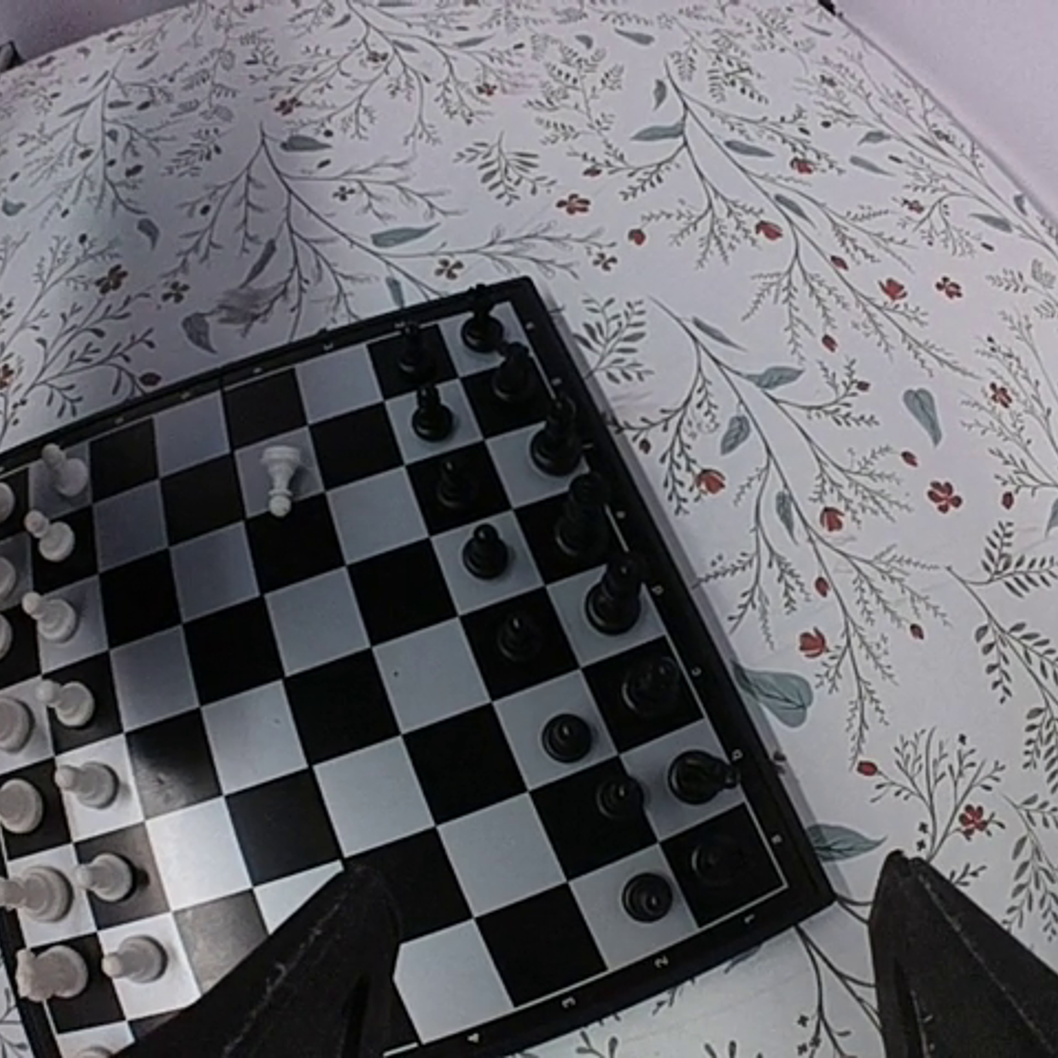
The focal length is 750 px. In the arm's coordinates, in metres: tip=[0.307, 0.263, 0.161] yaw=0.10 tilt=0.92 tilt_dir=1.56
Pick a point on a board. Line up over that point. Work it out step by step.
Board: pixel (316, 706)
Spot straight below the gripper: (567, 890)
Error right in the picture ~ -0.083 m
Error up in the picture ~ 0.056 m
Picture right, in the arm's axes = (cos(yaw), sin(yaw)) = (cos(0.10), sin(0.10)) = (0.995, 0.100)
Picture up, in the arm's axes = (-sin(yaw), cos(yaw)) = (-0.100, 0.995)
Move = error right * picture right + error up * picture up = -0.083 * (0.995, 0.100) + 0.056 * (-0.100, 0.995) = (-0.088, 0.047) m
Goal = tip + move = (0.307, 0.263) + (-0.088, 0.047) = (0.219, 0.310) m
Distance to move = sqrt((-0.088)**2 + 0.047**2) = 0.100 m
Lined up before moving (within 0.02 m)? 0.100 >= 0.02, so no
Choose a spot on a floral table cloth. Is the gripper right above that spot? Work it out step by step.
Floral table cloth: pixel (997, 585)
Spot straight below the gripper: (567, 890)
Error right in the picture ~ 0.186 m
Error up in the picture ~ 0.114 m
Picture right, in the arm's axes = (cos(yaw), sin(yaw)) = (cos(0.10), sin(0.10)) = (0.995, 0.100)
Picture up, in the arm's axes = (-sin(yaw), cos(yaw)) = (-0.100, 0.995)
Move = error right * picture right + error up * picture up = 0.186 * (0.995, 0.100) + 0.114 * (-0.100, 0.995) = (0.174, 0.132) m
Goal = tip + move = (0.307, 0.263) + (0.174, 0.132) = (0.481, 0.395) m
Distance to move = sqrt(0.174**2 + 0.132**2) = 0.218 m
Lined up (within 0.02 m)? 0.218 >= 0.02, so no
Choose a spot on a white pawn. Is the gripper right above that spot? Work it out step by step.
White pawn: pixel (56, 538)
Spot straight below the gripper: (567, 890)
Error right in the picture ~ -0.198 m
Error up in the picture ~ 0.106 m
Picture right, in the arm's axes = (cos(yaw), sin(yaw)) = (cos(0.10), sin(0.10)) = (0.995, 0.100)
Picture up, in the arm's axes = (-sin(yaw), cos(yaw)) = (-0.100, 0.995)
Move = error right * picture right + error up * picture up = -0.198 * (0.995, 0.100) + 0.106 * (-0.100, 0.995) = (-0.208, 0.086) m
Goal = tip + move = (0.307, 0.263) + (-0.208, 0.086) = (0.099, 0.349) m
Distance to move = sqrt((-0.208)**2 + 0.086**2) = 0.225 m
Lined up (within 0.02 m)? 0.225 >= 0.02, so no
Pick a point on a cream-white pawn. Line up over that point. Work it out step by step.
Cream-white pawn: pixel (71, 472)
Spot straight below the gripper: (567, 890)
Error right in the picture ~ -0.203 m
Error up in the picture ~ 0.137 m
Picture right, in the arm's axes = (cos(yaw), sin(yaw)) = (cos(0.10), sin(0.10)) = (0.995, 0.100)
Picture up, in the arm's axes = (-sin(yaw), cos(yaw)) = (-0.100, 0.995)
Move = error right * picture right + error up * picture up = -0.203 * (0.995, 0.100) + 0.137 * (-0.100, 0.995) = (-0.216, 0.116) m
Goal = tip + move = (0.307, 0.263) + (-0.216, 0.116) = (0.091, 0.379) m
Distance to move = sqrt((-0.216)**2 + 0.116**2) = 0.245 m
Lined up before moving (within 0.02 m)? 0.245 >= 0.02, so no
